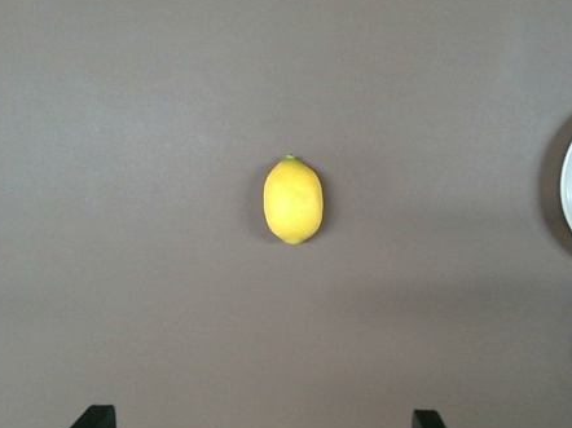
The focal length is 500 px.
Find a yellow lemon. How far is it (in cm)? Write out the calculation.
Location: (294, 201)
Edges: (293, 157), (293, 245)
Size in the image = 245 - 157 = 88 px
Real size: about 9.3 cm
Distance from the camera = focal length * real size / size in the image = 500 * 9.3 / 88 = 52.8 cm
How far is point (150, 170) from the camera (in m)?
0.559
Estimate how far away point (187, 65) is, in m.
0.544
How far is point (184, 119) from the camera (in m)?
0.552
